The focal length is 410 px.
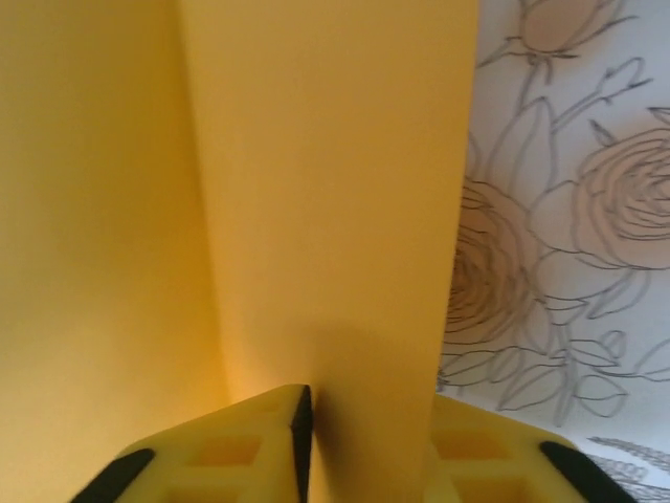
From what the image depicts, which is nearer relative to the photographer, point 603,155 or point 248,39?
point 603,155

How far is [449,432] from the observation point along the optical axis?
6.9 cm

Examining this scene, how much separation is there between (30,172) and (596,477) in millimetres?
135

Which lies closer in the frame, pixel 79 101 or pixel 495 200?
pixel 495 200

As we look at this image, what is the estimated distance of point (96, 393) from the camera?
120 mm

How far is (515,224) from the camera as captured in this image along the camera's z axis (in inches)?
3.41

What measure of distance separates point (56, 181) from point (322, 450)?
97mm

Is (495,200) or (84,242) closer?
(495,200)

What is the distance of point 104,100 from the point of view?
110 millimetres

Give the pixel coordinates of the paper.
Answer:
[325,189]

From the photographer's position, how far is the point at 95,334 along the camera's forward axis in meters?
0.118

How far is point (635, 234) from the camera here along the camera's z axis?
0.078m

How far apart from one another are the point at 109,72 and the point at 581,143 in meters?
0.117

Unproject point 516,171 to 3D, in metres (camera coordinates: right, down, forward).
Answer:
(0.037, -0.017, 0.084)

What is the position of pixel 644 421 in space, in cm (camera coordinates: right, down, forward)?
(6.4, 3.5, 8.4)

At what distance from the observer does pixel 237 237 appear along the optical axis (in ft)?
0.387

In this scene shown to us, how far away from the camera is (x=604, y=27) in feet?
0.238

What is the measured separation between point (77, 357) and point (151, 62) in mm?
87
